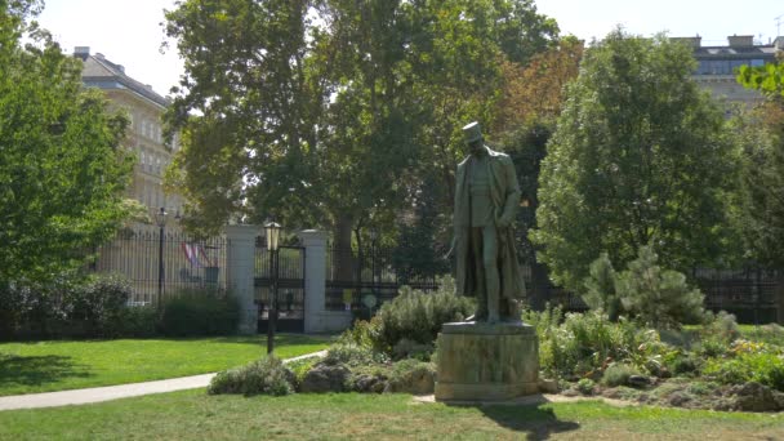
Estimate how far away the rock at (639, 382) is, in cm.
1268.0
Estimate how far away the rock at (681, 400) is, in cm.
1150.0
